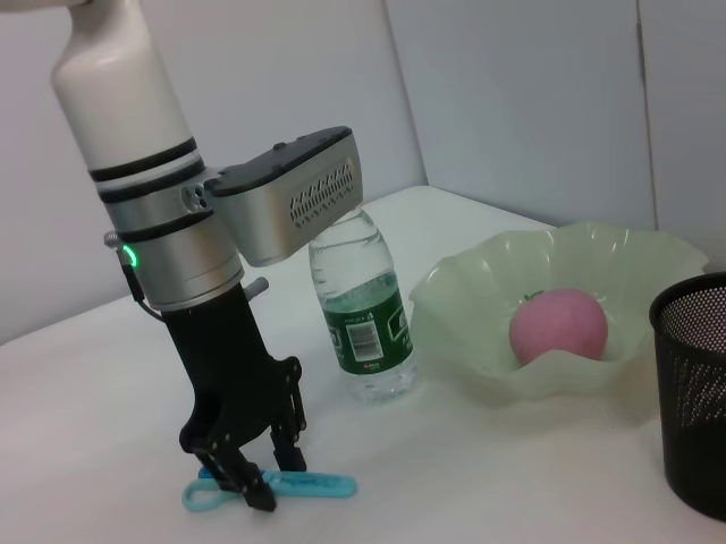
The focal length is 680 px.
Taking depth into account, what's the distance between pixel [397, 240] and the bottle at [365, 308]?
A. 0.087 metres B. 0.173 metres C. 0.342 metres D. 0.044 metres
C
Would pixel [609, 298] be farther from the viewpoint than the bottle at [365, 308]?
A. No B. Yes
B
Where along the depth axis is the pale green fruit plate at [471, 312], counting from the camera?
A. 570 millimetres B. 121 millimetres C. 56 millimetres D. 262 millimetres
A
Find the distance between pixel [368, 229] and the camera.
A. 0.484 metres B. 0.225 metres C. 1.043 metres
A
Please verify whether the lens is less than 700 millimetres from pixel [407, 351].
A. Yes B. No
A
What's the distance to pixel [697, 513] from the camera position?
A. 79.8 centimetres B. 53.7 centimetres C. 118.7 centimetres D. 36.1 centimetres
D
